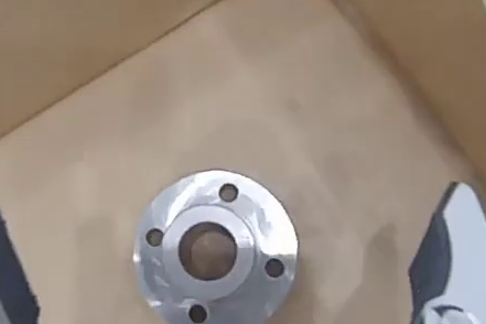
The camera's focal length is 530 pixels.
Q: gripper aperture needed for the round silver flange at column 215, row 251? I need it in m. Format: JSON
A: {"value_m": 0.06}
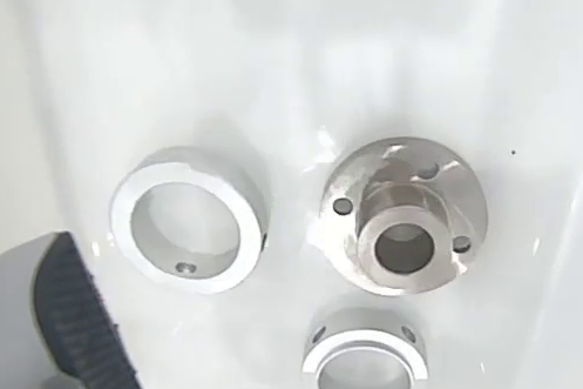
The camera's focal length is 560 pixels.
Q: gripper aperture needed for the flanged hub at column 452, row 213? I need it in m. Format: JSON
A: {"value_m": 0.06}
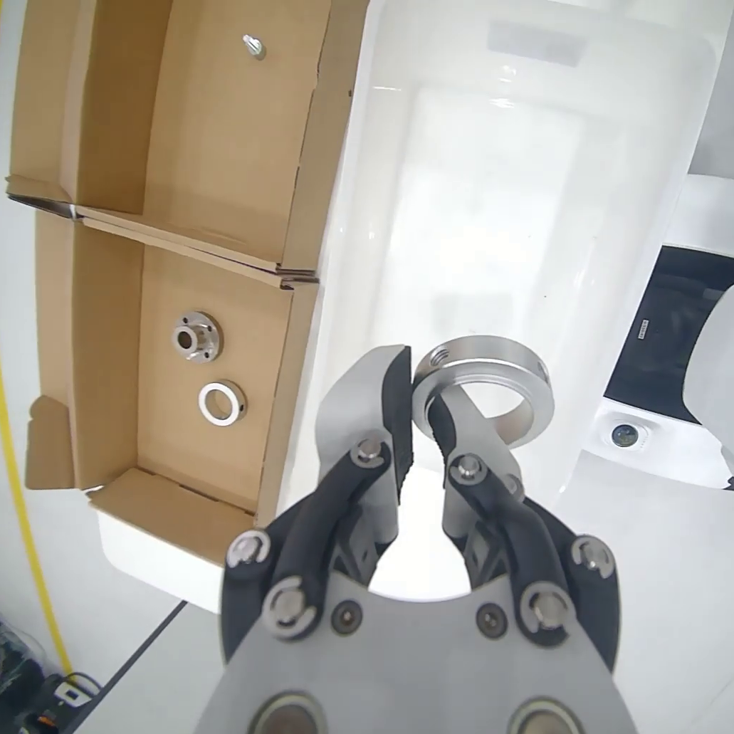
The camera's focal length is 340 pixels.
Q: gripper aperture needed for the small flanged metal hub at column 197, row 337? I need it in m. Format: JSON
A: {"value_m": 0.05}
